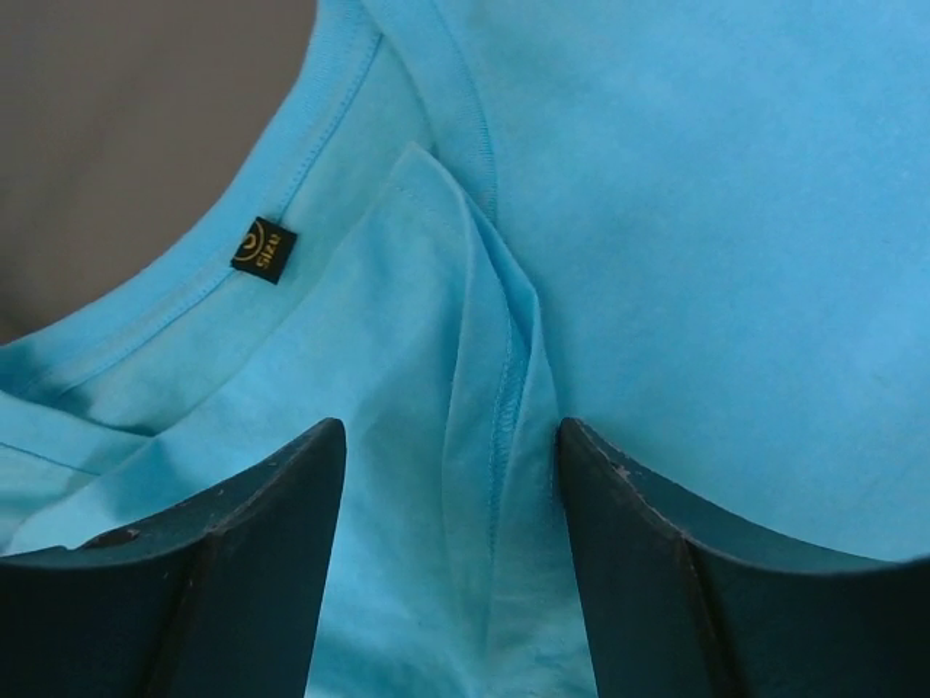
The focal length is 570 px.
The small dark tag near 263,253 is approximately 14 mm in width.
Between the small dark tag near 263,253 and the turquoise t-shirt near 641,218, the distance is 104 mm.
